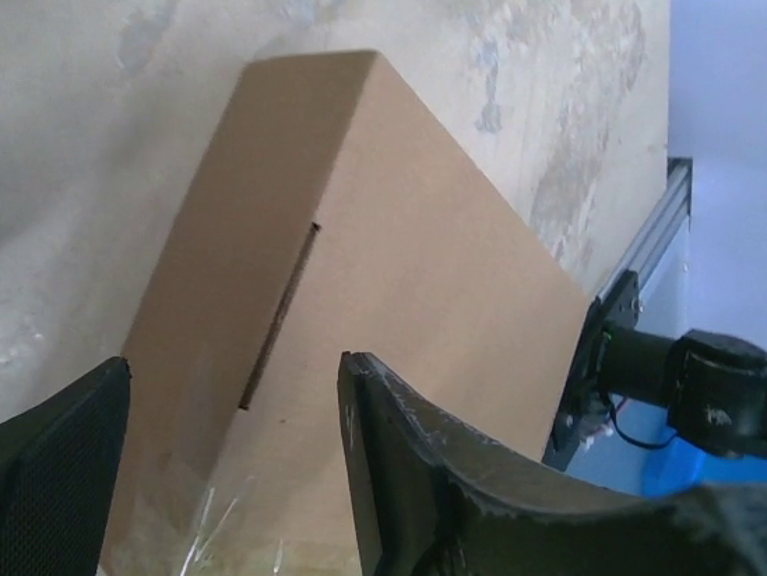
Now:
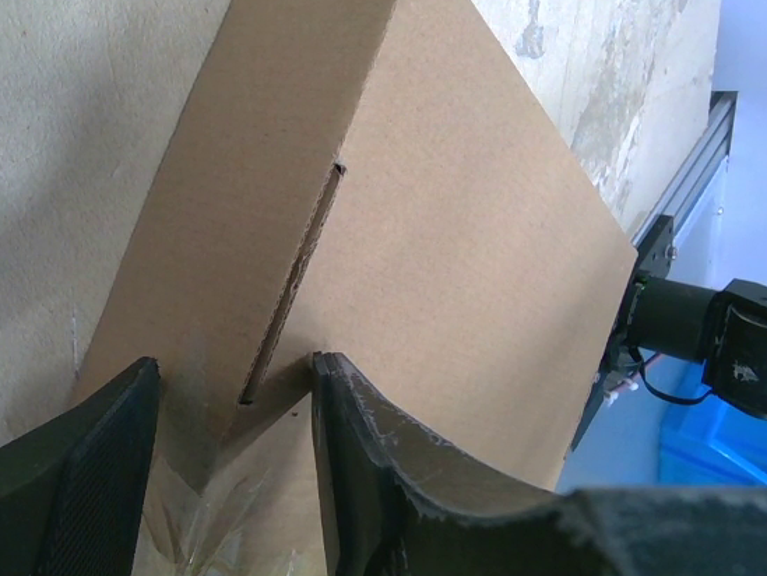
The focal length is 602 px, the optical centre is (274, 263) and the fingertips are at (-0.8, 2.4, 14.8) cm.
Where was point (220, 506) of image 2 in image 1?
[221, 493]
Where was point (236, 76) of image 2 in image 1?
[237, 154]
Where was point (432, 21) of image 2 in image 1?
[388, 115]
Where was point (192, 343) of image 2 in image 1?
[199, 362]
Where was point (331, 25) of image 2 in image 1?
[310, 119]
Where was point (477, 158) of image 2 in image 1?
[430, 218]
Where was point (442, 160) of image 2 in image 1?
[400, 220]
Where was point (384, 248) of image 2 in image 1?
[354, 289]
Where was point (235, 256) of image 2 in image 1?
[235, 295]
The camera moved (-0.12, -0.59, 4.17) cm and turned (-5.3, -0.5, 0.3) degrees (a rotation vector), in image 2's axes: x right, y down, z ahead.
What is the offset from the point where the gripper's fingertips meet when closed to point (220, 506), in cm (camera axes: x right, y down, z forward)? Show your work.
Same point in image 1: (221, 493)
Lens distortion: small
With the camera's turn undone = (221, 493) rotated by (5.3, 0.5, -0.3) degrees = (229, 431)
Shift in y = 431 - 506 = -75 px
Pixels from centre = 431 - 263 = 168 px
Depth = (focal length * move down - pixels from centre * move ahead) / shift = (602 * (-0.59) - 168 * 4.17) / (-75) = (-355.18 - 700.56) / (-75) = -1055.74 / (-75) = 14.1 cm
Right of the camera = (x - centre x) * depth / focal length = (220 - 274) * 14.1 / 602 = -1.3 cm
Down from the camera = (y - centre y) * depth / focal length = (506 - 263) * 14.1 / 602 = 5.7 cm
From the fingertips = (right, down, depth) - fingertips = (-1.3, 5.7, 14.1) - (-0.8, 2.4, 14.8) = (-0.5, 3.3, -0.7) cm
Between the fingers? maybe
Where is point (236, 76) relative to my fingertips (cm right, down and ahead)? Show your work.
Same point in image 1: (237, 154)
Lens distortion: small
With the camera's turn undone = (237, 154) rotated by (5.3, 0.5, -0.3) degrees = (241, 96)
Shift in y = 96 - 76 = 20 px
Pixels from centre = 96 - 263 = -167 px
Depth = (focal length * move down - pixels from centre * move ahead) / shift = (602 * (-0.59) - (-167) * 4.17) / 20 = (-355.18 - (-696.39)) / 20 = 341.21 / 20 = 17.1 cm
Right of the camera = (x - centre x) * depth / focal length = (236 - 274) * 17.1 / 602 = -1.1 cm
Down from the camera = (y - centre y) * depth / focal length = (76 - 263) * 17.1 / 602 = -5.3 cm
From the fingertips = (right, down, depth) - fingertips = (-1.1, -5.3, 17.1) - (-0.8, 2.4, 14.8) = (-0.3, -7.7, 2.3) cm
Between the fingers? no
